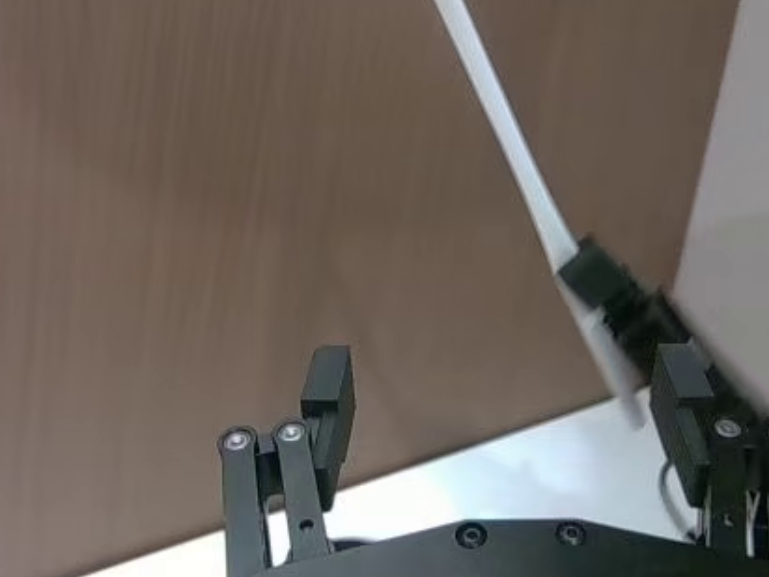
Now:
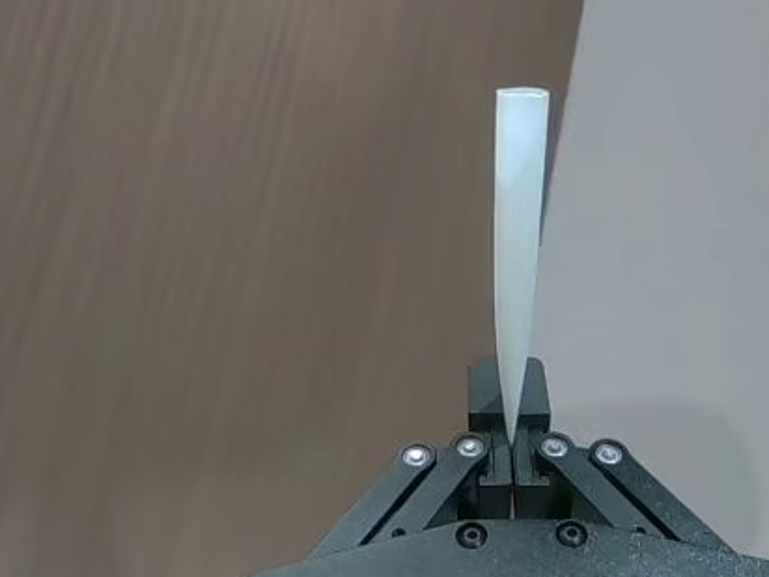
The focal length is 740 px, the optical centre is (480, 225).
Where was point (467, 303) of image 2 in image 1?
[638, 111]
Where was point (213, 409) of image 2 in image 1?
[404, 177]
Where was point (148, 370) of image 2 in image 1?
[352, 141]
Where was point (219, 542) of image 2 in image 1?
[416, 280]
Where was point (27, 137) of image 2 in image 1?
out of view
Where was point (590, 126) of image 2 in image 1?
out of view
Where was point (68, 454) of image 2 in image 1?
[301, 195]
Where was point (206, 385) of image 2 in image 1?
[397, 157]
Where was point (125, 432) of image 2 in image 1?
[339, 185]
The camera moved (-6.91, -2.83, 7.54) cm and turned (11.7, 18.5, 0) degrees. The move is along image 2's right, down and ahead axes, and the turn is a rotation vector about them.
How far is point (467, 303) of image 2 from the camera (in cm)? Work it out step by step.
Match in image 1: (638, 111)
Lens distortion: small
Corrected for the turn = (638, 111) rotated by (-11.7, -18.5, 0) degrees = (395, 265)
Parallax in x = 395 − 467 = -72 px
Pixels from centre = 395 − 480 = -85 px
Depth = (focal length × move right − pixels from centre × move ahead) / parallax = (740 × (-6.91) − (-85) × 7.54) / (-72) = (-5113.4 − (-640.9)) / (-72) = -4472.5 / (-72) = 62.1 cm
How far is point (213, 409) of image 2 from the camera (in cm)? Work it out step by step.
Match in image 1: (404, 177)
Lens distortion: small
Corrected for the turn = (404, 177) rotated by (-11.7, -18.5, 0) degrees = (142, 333)
Parallax in y = 333 − 409 = -76 px
Pixels from centre = 333 − 225 = 108 px
Depth = (focal length × move down − pixels from centre × move ahead) / parallax = (740 × (-2.83) − 108 × 7.54) / (-76) = (-2094.2 − 814.32) / (-76) = -2908.52 / (-76) = 38.3 cm
